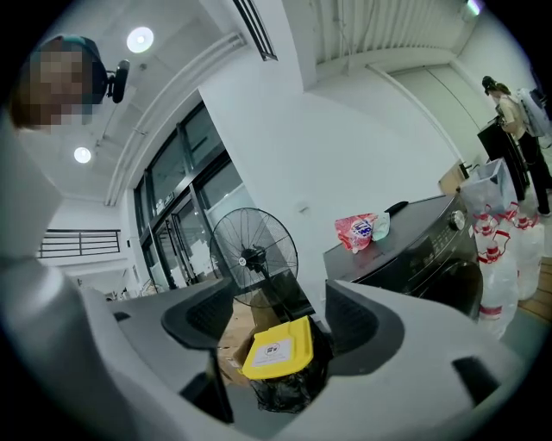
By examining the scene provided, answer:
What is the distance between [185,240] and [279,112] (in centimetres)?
248.1

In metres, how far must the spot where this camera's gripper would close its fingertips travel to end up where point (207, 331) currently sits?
0.063

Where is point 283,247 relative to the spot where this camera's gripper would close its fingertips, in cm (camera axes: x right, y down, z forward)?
(6.0, 21.8, 105.8)

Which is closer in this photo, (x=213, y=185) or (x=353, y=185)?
(x=353, y=185)

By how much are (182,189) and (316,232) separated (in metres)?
2.281

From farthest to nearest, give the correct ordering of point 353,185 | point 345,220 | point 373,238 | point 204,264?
point 204,264 > point 353,185 > point 345,220 > point 373,238

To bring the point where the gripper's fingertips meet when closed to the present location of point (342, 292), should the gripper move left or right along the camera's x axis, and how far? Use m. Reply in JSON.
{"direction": "right", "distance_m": 0.045}

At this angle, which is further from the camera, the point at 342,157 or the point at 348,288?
the point at 342,157

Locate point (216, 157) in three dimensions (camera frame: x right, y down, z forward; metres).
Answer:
(-0.945, -0.938, 1.791)

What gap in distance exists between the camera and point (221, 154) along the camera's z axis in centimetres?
178.1

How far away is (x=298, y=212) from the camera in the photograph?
46.53 inches

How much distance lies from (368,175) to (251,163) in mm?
1184

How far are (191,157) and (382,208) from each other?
320.1 centimetres

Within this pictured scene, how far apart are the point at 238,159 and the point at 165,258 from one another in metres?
2.592

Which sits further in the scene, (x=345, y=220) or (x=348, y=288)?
(x=345, y=220)

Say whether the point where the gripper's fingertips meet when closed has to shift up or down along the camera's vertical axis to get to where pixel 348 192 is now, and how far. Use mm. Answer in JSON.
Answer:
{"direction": "up", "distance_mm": 279}

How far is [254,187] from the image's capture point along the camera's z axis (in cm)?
132.6

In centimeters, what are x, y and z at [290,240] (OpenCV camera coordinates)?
(8.4, 15.1, 84.6)

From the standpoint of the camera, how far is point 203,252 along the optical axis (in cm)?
191.0

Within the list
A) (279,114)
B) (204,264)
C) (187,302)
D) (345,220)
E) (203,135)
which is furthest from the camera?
(203,135)

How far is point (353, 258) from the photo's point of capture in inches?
18.14

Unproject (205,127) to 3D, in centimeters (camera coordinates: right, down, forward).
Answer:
(-150.2, -190.8, 219.5)

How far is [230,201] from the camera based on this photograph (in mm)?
1795

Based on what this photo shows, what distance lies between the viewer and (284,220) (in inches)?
47.96

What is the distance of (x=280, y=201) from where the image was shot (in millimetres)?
1238

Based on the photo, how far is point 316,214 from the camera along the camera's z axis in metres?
1.133

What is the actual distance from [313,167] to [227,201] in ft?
4.183
